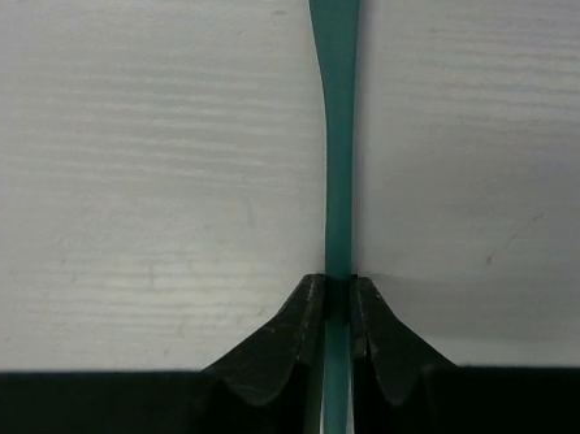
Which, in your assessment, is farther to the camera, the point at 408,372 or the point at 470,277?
the point at 470,277

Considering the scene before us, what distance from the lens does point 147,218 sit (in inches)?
6.12

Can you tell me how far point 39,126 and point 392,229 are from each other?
0.344 ft

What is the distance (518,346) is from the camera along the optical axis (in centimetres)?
15.1

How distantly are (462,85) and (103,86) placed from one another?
9.8 cm

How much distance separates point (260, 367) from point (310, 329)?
0.082 feet

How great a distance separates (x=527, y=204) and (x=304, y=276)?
6.6cm

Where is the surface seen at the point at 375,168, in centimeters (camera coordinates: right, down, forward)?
(2.4, -1.4, 14.2)

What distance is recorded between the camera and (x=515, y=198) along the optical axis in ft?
0.455

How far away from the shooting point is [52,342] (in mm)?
172

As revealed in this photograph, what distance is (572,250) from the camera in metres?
0.140

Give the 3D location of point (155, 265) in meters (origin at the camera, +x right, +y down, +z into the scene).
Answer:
(-0.040, 0.015, 0.159)

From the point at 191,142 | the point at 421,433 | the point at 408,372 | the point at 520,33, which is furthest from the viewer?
the point at 191,142

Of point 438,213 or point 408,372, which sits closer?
point 408,372

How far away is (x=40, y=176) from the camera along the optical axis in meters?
0.156

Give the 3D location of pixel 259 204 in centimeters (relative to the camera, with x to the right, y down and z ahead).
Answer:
(-0.9, -0.4, 14.9)

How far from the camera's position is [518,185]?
0.451ft

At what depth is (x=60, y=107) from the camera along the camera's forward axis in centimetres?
15.0

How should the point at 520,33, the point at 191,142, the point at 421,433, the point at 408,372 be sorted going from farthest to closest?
the point at 191,142
the point at 520,33
the point at 408,372
the point at 421,433

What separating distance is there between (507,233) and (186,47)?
0.103 meters

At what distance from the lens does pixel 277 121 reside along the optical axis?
142 mm

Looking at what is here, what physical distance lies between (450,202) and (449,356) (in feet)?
0.162
